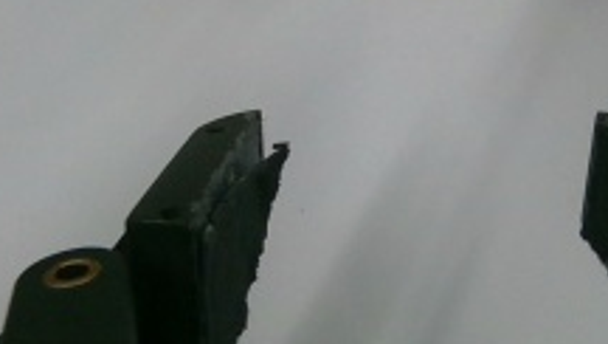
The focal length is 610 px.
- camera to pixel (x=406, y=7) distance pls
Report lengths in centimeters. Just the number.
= 24.6
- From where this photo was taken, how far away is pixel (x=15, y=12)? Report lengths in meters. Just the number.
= 0.249
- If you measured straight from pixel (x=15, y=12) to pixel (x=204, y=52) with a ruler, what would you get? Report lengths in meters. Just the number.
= 0.077
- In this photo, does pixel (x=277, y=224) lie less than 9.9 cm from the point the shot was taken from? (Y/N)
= N.
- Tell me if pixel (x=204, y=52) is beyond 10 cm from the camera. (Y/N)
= Y.
